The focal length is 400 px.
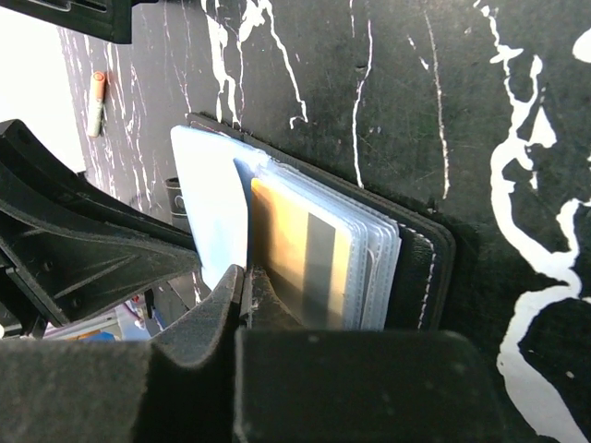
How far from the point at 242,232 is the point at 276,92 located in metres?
0.054

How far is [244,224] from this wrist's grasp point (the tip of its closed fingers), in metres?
0.019

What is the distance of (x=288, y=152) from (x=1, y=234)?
13.6 centimetres

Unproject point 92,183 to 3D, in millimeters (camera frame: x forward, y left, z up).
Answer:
(621, 327, 62)

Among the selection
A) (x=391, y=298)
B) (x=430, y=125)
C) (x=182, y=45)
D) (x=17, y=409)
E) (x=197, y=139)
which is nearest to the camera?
(x=17, y=409)

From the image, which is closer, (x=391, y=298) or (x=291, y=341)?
(x=291, y=341)

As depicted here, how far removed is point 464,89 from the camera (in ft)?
0.283

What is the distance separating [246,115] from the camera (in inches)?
6.45

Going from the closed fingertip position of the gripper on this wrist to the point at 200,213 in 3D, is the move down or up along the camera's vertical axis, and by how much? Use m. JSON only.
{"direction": "up", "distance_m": 0.023}

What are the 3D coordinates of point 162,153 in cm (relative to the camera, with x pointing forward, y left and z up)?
(27.4, 9.4, 4.7)

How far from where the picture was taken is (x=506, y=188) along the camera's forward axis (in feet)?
0.274

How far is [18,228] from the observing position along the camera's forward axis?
0.178 m

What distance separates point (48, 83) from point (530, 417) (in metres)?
0.769

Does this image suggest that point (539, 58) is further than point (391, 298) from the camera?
No

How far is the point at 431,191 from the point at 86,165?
67.6 cm

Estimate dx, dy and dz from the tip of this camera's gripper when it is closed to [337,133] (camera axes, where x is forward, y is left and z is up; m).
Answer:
(-0.027, -0.031, 0.045)

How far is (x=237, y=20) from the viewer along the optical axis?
15.3 cm

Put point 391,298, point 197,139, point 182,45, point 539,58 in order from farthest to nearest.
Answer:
point 182,45, point 197,139, point 391,298, point 539,58

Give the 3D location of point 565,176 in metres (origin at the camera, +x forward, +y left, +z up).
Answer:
(0.075, -0.048, 0.008)

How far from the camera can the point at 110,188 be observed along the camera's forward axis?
1.621 feet

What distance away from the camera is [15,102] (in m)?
0.620

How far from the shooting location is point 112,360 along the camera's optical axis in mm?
33

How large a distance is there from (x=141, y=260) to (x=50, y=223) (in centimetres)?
5.1

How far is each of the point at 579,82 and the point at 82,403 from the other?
0.275 ft

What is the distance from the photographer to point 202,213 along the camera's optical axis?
0.635ft

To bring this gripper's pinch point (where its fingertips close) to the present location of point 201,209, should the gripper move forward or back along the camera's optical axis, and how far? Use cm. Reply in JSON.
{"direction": "forward", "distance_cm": 4.5}

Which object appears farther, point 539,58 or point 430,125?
point 430,125
